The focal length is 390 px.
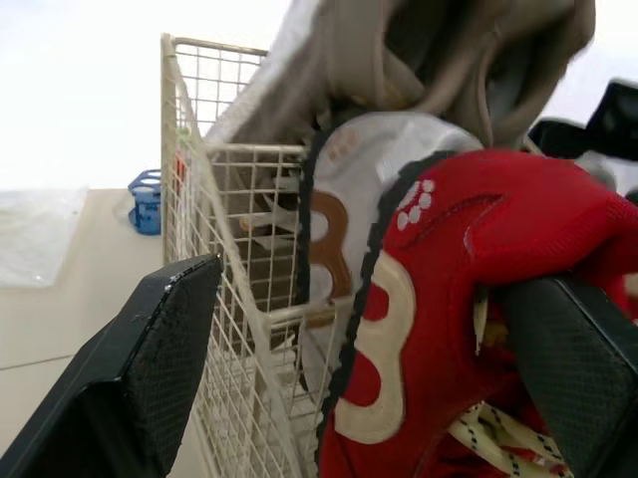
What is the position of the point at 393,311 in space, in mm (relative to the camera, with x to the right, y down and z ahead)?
(20, 21, 110)

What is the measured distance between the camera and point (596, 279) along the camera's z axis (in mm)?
80

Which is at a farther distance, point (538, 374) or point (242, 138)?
point (242, 138)

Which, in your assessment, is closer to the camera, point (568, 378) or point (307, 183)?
point (568, 378)

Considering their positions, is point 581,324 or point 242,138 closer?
point 581,324

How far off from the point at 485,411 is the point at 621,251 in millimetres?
55

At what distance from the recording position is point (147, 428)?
2.46 inches

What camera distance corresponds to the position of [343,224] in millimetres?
174

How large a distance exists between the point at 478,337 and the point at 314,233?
0.110 meters

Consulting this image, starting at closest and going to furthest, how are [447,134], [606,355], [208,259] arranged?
[606,355] → [208,259] → [447,134]

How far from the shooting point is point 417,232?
109mm

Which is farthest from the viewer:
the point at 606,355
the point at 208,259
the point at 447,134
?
the point at 447,134

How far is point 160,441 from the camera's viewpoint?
0.219 feet

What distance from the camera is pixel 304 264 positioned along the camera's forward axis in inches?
7.78

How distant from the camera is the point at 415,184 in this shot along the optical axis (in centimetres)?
12.0

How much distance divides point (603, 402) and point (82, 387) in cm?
7.9

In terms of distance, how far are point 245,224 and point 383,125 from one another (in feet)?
0.345

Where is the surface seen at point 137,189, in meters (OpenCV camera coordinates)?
(-0.249, -0.061, 0.532)

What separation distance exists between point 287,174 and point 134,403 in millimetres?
171

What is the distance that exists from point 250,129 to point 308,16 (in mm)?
65

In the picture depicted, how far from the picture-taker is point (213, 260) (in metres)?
0.097

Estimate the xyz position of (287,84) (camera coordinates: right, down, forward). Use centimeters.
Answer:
(-1.7, -7.8, 20.5)

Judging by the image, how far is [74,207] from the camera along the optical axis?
573mm
